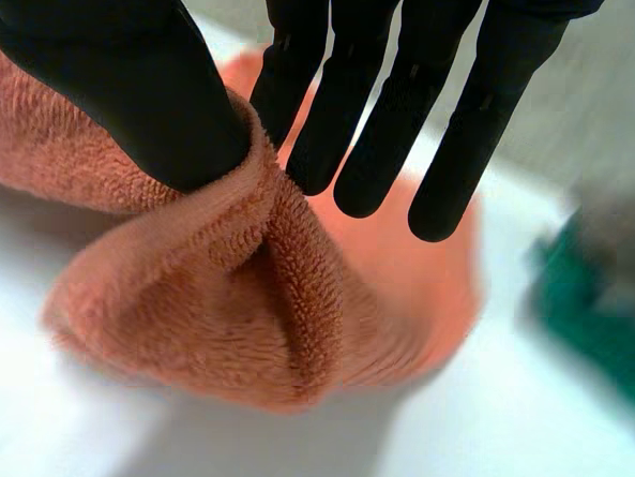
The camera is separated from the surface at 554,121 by 556 millimetres.
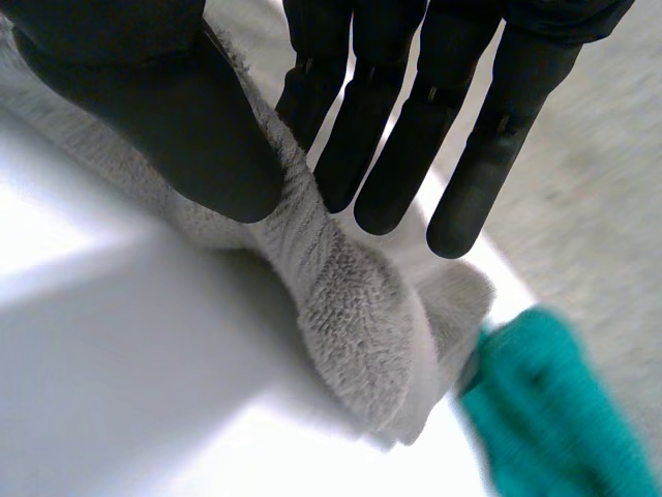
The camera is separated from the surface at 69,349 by 129 millimetres.
